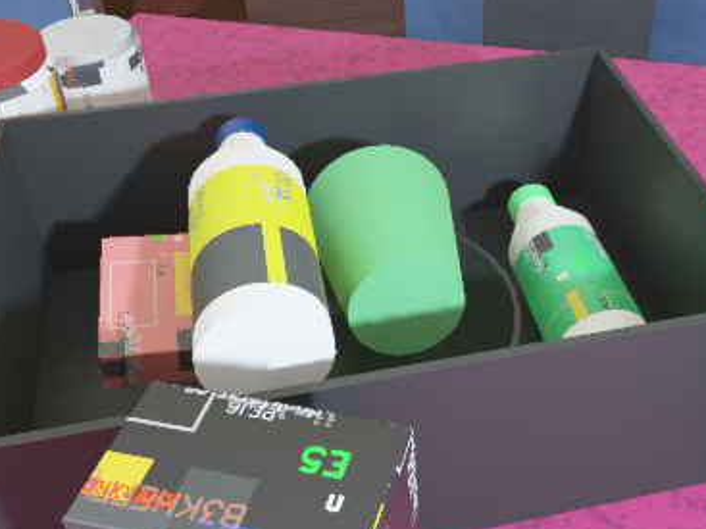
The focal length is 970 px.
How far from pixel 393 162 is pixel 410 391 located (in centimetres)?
17.7

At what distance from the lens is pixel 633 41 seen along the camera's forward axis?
72.57 inches

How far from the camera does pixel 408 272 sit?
498mm

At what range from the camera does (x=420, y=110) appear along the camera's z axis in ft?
2.06

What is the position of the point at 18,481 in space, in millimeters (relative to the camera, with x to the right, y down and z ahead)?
(-134, 87, 414)

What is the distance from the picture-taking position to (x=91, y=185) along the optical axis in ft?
2.06

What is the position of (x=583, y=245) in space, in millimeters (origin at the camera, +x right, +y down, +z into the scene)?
(136, -11, 563)

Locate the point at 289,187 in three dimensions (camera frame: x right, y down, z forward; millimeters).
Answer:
(-32, -40, 505)

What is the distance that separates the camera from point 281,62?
0.88 metres

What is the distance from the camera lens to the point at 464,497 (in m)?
0.47

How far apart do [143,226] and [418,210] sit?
0.21 meters

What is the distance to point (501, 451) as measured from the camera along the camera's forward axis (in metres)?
0.45

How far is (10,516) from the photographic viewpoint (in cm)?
42.7

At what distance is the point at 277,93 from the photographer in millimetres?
606
